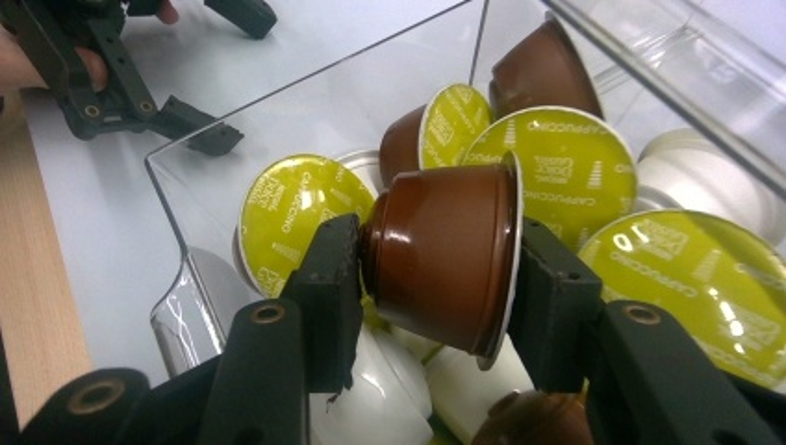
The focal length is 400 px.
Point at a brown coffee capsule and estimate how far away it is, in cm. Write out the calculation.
Pixel: (542, 78)
Opposite edges: (494, 66), (583, 66)
Apparent span = 583 - 494 = 89 px
Physical span ~ 3.3 cm
Depth = focal length * physical span / apparent span = 400 * 3.3 / 89 = 14.8 cm
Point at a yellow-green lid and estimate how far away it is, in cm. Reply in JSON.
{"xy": [306, 190], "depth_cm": 12.4}
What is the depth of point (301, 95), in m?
0.25
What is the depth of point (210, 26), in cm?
28.3
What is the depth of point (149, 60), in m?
0.27
